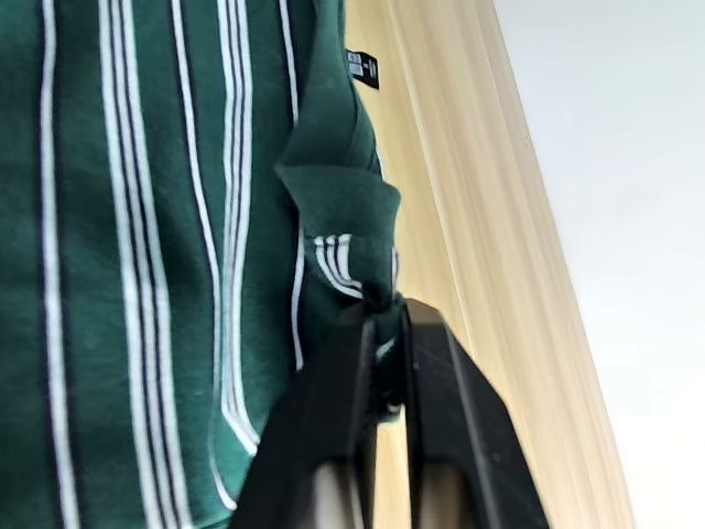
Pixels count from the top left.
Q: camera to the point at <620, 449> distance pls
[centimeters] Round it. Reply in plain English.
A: The range from the camera to the point at <620, 449> is 53 centimeters.
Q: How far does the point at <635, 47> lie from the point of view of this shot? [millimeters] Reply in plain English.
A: Looking through the camera, the point at <635, 47> is about 494 millimeters away.
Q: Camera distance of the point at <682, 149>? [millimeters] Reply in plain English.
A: Relative to the camera, the point at <682, 149> sits at a depth of 467 millimeters.
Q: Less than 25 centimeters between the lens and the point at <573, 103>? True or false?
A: false
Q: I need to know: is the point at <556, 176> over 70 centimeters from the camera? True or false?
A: false
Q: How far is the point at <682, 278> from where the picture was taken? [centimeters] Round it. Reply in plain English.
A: The range from the camera to the point at <682, 278> is 47 centimeters.
